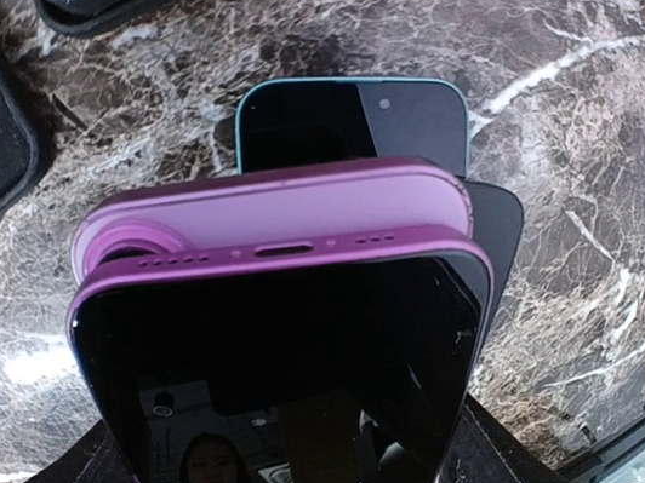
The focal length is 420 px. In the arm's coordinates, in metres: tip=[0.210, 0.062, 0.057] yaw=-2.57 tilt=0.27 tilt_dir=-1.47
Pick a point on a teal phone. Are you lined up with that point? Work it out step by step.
Teal phone: at (343, 121)
Spot straight below the gripper: (297, 417)
Error right in the picture ~ 0.018 m
Error up in the picture ~ 0.070 m
Picture right, in the arm's axes = (cos(yaw), sin(yaw)) = (cos(-2.57), sin(-2.57)) = (-0.841, -0.541)
Picture up, in the arm's axes = (-sin(yaw), cos(yaw)) = (0.541, -0.841)
Move = error right * picture right + error up * picture up = 0.018 * (-0.841, -0.541) + 0.070 * (0.541, -0.841) = (0.023, -0.069) m
New position = tip + move = (0.210, 0.062) + (0.023, -0.069) = (0.233, -0.007) m
Distance to move = sqrt(0.023**2 + (-0.069)**2) = 0.073 m
Lined up (within 0.02 m)? 0.073 >= 0.02, so no
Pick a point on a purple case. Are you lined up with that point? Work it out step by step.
Purple case: at (270, 218)
Spot straight below the gripper: (297, 417)
Error right in the picture ~ -0.005 m
Error up in the picture ~ 0.055 m
Picture right, in the arm's axes = (cos(yaw), sin(yaw)) = (cos(-2.57), sin(-2.57)) = (-0.841, -0.541)
Picture up, in the arm's axes = (-sin(yaw), cos(yaw)) = (0.541, -0.841)
Move = error right * picture right + error up * picture up = -0.005 * (-0.841, -0.541) + 0.055 * (0.541, -0.841) = (0.034, -0.044) m
New position = tip + move = (0.210, 0.062) + (0.034, -0.044) = (0.244, 0.018) m
Distance to move = sqrt(0.034**2 + (-0.044)**2) = 0.056 m
Lined up (within 0.02 m)? 0.056 >= 0.02, so no
